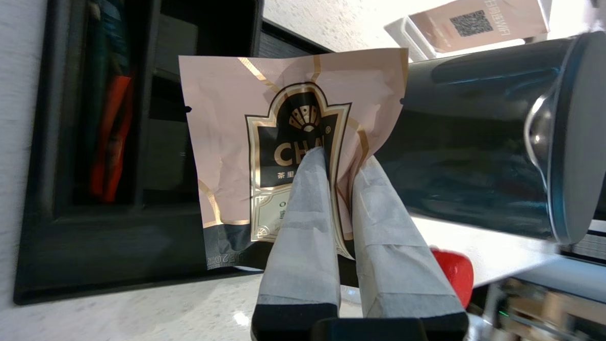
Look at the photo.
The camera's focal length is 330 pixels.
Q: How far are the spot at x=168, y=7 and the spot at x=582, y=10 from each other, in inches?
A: roughly 57.6 inches
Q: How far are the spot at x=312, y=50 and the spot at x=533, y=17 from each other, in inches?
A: roughly 10.8 inches
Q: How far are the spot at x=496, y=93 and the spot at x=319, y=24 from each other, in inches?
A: roughly 10.7 inches
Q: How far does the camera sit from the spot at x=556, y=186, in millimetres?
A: roughly 165 millimetres
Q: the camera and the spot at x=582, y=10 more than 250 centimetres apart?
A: no
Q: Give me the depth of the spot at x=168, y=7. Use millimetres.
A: roughly 254 millimetres
